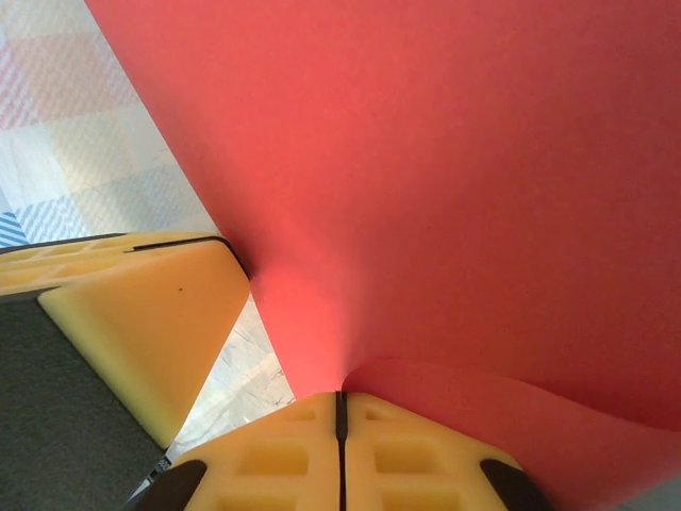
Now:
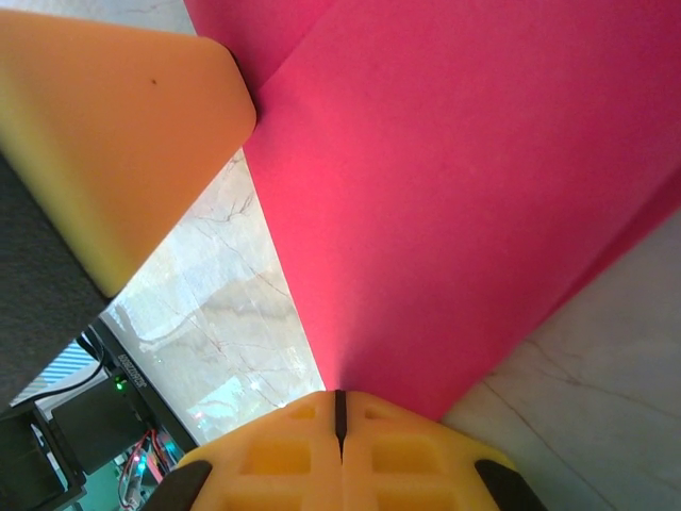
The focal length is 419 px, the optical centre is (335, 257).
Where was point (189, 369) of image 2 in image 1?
hidden
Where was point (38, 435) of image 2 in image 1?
out of view
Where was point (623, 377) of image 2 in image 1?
out of view
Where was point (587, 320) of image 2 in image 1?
out of view
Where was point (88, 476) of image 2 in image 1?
out of view
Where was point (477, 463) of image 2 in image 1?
on the gripper
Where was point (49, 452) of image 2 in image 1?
out of view
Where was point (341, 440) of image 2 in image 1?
on the gripper
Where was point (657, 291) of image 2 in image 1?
out of view
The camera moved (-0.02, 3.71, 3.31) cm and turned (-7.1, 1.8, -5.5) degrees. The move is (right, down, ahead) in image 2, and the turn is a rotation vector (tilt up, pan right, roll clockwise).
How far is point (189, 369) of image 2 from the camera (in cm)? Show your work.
Same point in image 1: hidden, so can't triangulate
Depth ≈ 21.2 cm
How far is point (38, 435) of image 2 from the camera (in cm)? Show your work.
Same point in image 1: out of view, so can't triangulate
Depth ≈ 31.1 cm
